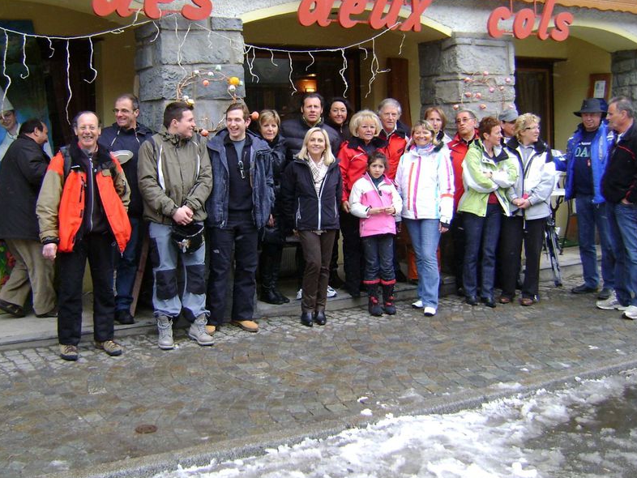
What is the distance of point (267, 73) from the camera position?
9438 mm

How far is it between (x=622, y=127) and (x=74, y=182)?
16.2ft

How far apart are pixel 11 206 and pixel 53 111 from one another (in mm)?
1655

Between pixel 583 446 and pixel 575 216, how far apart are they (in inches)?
276

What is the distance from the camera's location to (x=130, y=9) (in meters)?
6.53

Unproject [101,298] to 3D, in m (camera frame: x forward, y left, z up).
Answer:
(5.99, 1.71, -0.47)

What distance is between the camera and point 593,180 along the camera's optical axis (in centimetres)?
800

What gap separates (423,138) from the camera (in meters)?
7.30

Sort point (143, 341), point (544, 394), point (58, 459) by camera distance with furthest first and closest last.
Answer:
point (143, 341)
point (544, 394)
point (58, 459)

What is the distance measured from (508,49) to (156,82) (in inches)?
169

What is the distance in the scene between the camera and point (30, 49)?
7.43m

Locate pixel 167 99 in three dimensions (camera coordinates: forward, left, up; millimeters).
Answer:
(6735, 1345, 1244)

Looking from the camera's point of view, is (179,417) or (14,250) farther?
(14,250)

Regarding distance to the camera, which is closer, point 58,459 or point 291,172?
point 58,459

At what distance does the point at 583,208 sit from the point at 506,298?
1.37 m

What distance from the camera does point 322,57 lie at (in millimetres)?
9839

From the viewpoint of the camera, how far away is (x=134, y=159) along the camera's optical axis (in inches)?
257

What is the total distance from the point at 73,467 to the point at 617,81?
915 cm

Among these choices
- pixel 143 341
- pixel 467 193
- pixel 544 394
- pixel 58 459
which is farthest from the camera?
pixel 467 193

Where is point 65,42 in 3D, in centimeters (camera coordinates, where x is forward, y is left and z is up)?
(791, 267, 207)

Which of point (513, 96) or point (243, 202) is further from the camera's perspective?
point (513, 96)

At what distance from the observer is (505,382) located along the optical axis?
546 cm

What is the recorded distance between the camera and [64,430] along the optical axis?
14.9 ft
